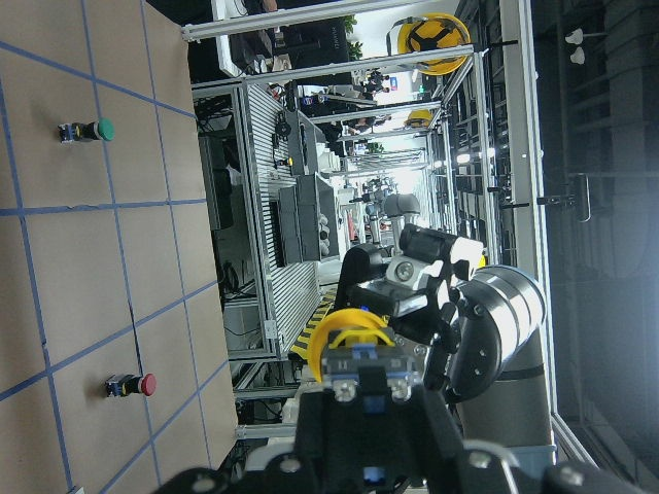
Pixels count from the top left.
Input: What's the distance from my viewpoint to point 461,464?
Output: 4.4 inches.
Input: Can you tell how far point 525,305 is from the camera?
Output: 14.1 inches.
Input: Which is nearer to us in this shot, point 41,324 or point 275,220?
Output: Point 41,324.
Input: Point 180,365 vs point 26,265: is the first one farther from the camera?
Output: Yes.
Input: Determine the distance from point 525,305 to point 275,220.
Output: 78.5 inches.
